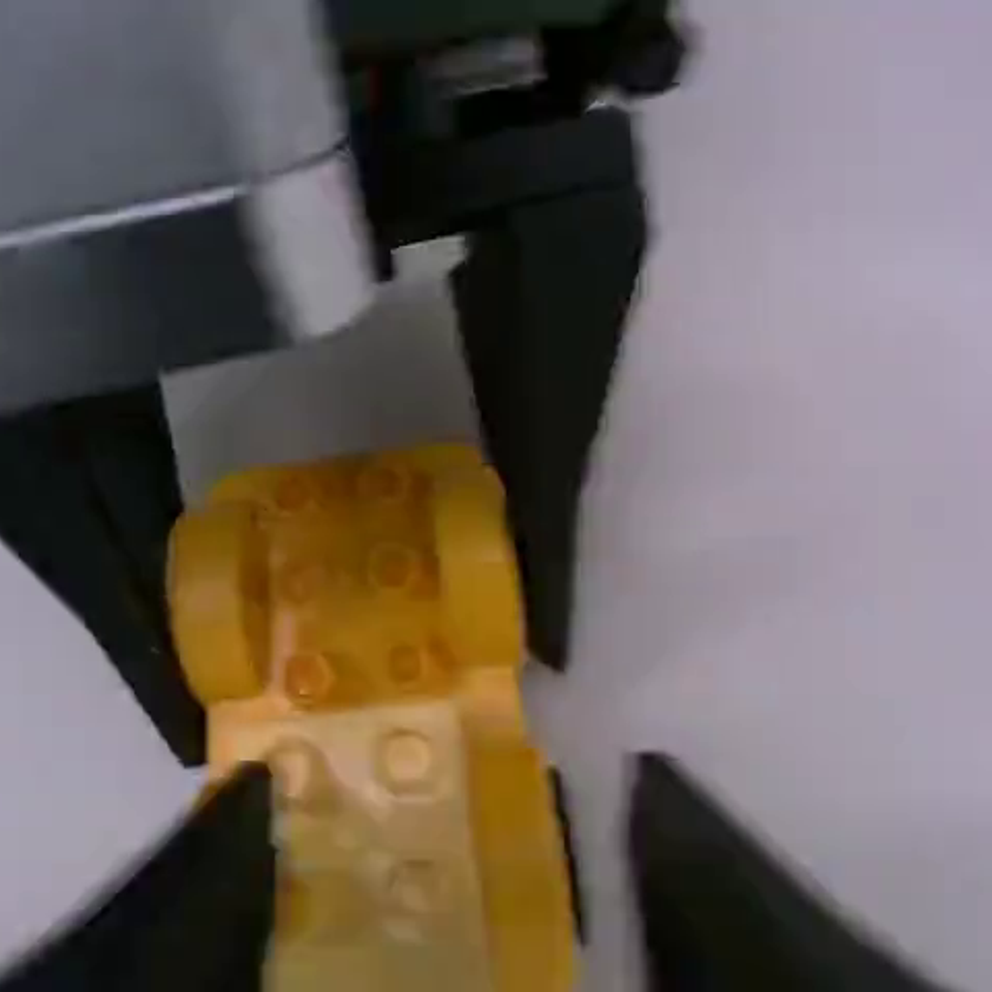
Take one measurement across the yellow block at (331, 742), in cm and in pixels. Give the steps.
True size ~ 4.8 cm
Edges: (212, 763), (522, 711)
Apparent size = sqrt((522 - 212)**2 + (763 - 711)**2) = 314 px
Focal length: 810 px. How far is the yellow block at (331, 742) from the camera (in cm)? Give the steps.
Depth = focal length * true size / apparent size = 810 * 4.8 / 314 = 12.4 cm
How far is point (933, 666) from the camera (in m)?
0.15
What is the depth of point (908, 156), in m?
0.20
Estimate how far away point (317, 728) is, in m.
0.12
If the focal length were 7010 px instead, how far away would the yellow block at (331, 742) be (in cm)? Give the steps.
Depth = focal length * true size / apparent size = 7010 * 4.8 / 314 = 107.2 cm
